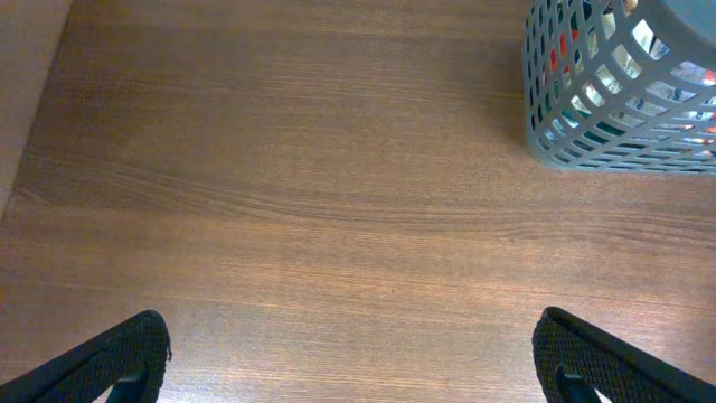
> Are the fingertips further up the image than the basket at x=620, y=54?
No.
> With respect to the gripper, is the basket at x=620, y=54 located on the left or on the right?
Looks like right.
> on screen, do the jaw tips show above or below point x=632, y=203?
The jaw tips appear below point x=632, y=203 in the image.
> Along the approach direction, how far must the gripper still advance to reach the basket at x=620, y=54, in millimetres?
Still 196 mm.
